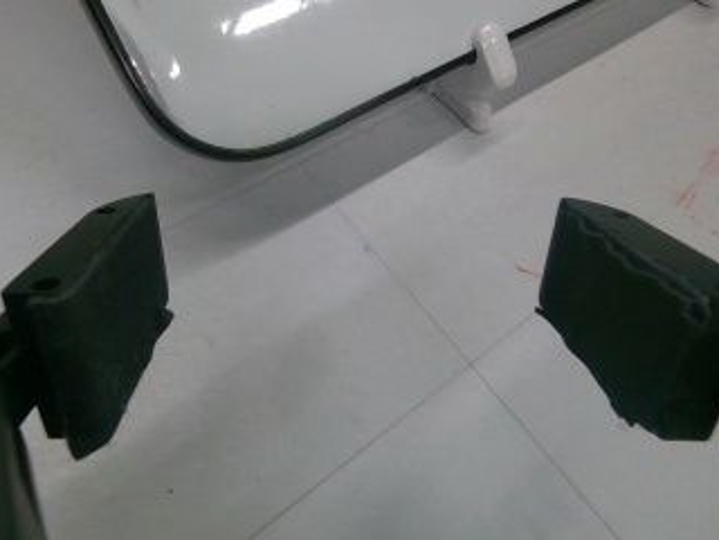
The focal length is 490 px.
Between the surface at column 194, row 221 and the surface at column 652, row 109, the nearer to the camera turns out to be the surface at column 194, row 221.
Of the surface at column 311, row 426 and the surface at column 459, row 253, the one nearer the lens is the surface at column 311, row 426.
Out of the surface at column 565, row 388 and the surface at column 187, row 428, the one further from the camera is the surface at column 565, row 388.
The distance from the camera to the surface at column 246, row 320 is 0.148 metres.
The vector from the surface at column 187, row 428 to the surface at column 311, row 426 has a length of 0.034 metres.
